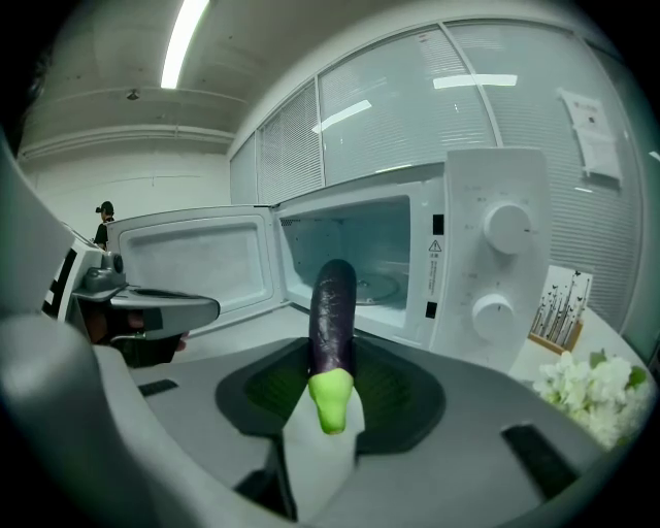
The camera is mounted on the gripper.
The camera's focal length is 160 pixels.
So how far away from us is the eggplant at column 334, row 309 in this picture (m)? roughly 0.118 metres
So how far away from us is the point at column 344, row 153 in this picture (m)? roughly 0.916 metres
So how far away from us is the point at column 186, row 284 in this picture (m)? roughly 0.236 metres
So how far away from us is the point at column 348, row 127 in this picture (m)? roughly 0.854 metres
So how far away from us is the point at column 405, row 223 in this picture (m)? roughly 0.422 metres
So how far away from us is the point at column 456, row 354 in this picture (m)? roughly 0.125 metres
dist the point at column 186, row 284 to the eggplant at column 334, row 309 (m)? roughly 0.305 metres
Give me the direct distance from the point at column 456, row 205 to the point at column 348, row 127. Use m. roughly 1.136 metres
